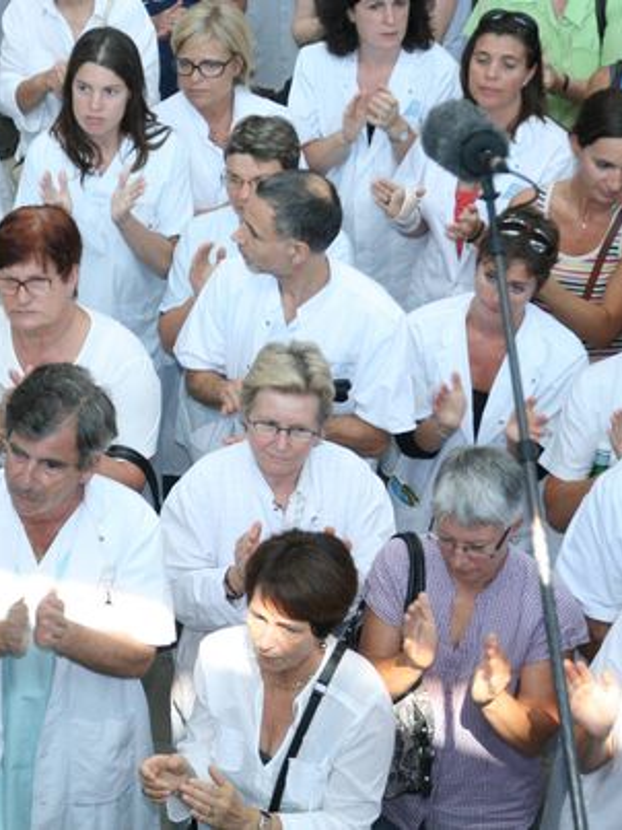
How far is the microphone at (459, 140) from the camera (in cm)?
620.3
